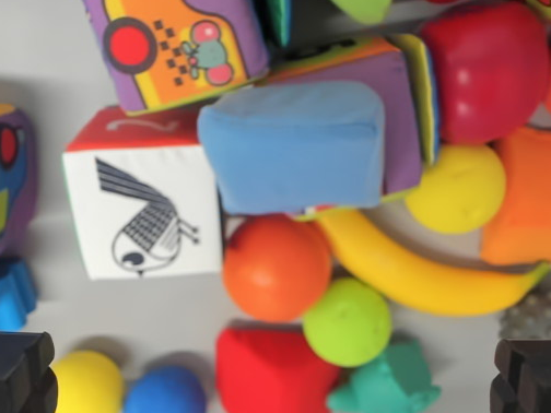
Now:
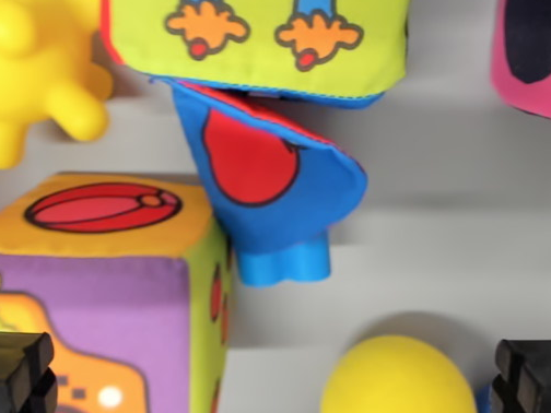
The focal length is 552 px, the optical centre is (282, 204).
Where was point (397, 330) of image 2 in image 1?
[92, 346]
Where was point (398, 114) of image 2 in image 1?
[65, 231]
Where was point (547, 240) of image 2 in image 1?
[167, 294]
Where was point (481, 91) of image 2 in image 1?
hidden
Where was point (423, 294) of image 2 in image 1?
[103, 326]
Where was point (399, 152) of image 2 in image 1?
[71, 251]
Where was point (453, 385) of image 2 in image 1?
[98, 380]
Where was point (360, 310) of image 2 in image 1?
[67, 336]
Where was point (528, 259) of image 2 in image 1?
[159, 304]
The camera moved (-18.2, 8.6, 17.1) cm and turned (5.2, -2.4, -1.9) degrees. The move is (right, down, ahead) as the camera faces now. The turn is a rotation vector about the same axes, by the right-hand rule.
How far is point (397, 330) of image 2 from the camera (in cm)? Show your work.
Match in image 1: (92, 346)
Lens distortion: small
Without the rotation = (92, 346) rotated by (-5.2, 2.4, 1.9) degrees = (107, 392)
Parallax in x = 107 - 397 = -290 px
Pixels from centre = 107 - 282 = -175 px
Depth = (focal length * move right - pixels from centre * move ahead) / parallax = (552 * (-18.2) - (-175) * 17.1) / (-290) = (-10046.4 - (-2992.5)) / (-290) = -7053.9 / (-290) = 24.3 cm
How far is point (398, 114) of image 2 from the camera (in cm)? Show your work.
Match in image 1: (65, 231)
Lens distortion: small
Without the rotation = (65, 231) rotated by (-5.2, 2.4, 1.9) degrees = (88, 274)
Parallax in x = 88 - 398 = -310 px
Pixels from centre = 88 - 282 = -194 px
Depth = (focal length * move right - pixels from centre * move ahead) / parallax = (552 * (-18.2) - (-194) * 17.1) / (-310) = (-10046.4 - (-3317.4)) / (-310) = -6729 / (-310) = 21.7 cm
